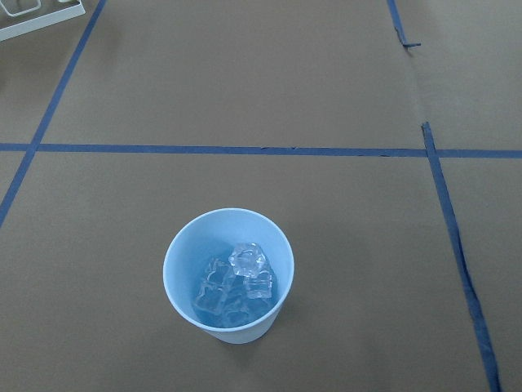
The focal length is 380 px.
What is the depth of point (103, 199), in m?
0.351
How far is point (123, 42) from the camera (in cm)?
47.9
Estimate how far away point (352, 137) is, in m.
0.383
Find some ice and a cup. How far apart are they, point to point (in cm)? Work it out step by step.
Ice: at (247, 259), depth ~ 26.8 cm
Cup: at (216, 230), depth ~ 25.5 cm
Offset in the image plane ~ 2.9 cm
Depth offset = 26.8 - 25.5 = 1.3 cm
Total distance = sqrt(offset in the image plane**2 + depth offset**2) = sqrt(2.9**2 + 1.3**2) = 3.2 cm
